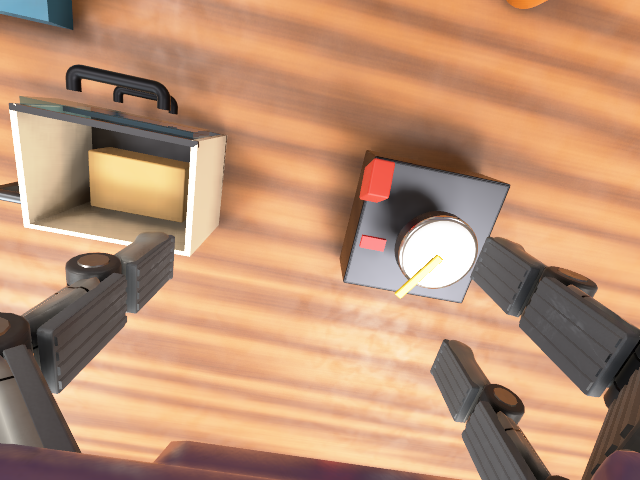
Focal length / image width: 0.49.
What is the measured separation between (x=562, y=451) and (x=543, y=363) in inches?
7.42

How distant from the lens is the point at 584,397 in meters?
0.471

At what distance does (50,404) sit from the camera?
60 millimetres

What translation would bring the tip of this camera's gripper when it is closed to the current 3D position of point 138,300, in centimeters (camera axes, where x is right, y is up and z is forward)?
(-6.5, -0.2, -3.0)

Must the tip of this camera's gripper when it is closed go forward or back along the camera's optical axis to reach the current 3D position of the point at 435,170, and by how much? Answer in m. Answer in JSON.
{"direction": "forward", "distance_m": 0.147}

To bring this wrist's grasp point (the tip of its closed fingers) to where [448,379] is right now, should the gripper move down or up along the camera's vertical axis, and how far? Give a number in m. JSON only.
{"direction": "down", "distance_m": 0.043}

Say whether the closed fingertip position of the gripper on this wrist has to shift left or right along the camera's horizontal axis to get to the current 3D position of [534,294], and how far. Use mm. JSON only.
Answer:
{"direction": "right", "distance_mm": 70}

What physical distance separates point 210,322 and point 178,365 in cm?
8.7

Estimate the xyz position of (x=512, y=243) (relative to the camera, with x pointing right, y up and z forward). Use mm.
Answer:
(76, -1, 128)

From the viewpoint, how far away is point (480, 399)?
0.129 metres

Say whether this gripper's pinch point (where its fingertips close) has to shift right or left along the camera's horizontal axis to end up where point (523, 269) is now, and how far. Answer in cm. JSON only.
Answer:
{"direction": "right", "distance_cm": 7.0}

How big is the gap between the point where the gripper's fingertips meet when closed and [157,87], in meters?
0.216

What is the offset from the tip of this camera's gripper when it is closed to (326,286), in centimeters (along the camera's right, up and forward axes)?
(0.8, -3.8, 25.6)

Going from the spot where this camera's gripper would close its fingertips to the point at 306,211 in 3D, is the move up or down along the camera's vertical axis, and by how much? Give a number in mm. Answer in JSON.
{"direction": "up", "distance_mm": 52}

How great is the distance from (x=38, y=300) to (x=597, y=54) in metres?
0.677

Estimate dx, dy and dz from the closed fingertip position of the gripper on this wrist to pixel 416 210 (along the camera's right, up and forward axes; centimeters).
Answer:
(9.1, 4.7, 16.0)

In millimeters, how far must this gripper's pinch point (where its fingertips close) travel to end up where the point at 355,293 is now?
268

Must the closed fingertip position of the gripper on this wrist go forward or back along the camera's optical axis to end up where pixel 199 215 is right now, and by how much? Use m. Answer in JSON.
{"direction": "forward", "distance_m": 0.147}

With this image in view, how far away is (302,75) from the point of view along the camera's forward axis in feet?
1.044

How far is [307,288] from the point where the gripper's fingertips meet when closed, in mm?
260
